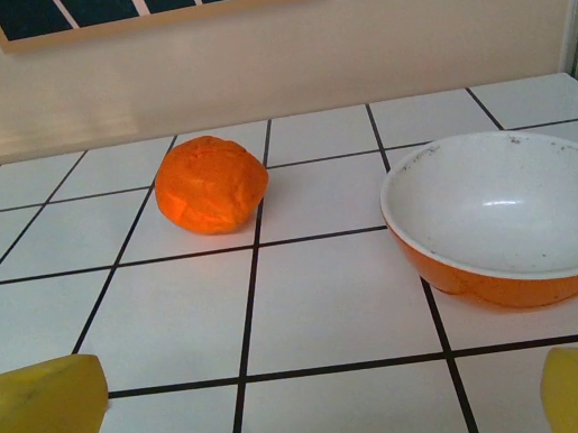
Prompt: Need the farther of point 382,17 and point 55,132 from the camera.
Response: Point 55,132

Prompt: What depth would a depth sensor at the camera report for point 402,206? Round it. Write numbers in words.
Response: Twenty-three centimetres

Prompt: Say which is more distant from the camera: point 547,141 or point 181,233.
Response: Point 181,233

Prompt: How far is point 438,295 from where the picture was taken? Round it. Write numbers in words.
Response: Twenty-three centimetres

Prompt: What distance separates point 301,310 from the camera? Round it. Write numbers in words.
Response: Twenty-five centimetres

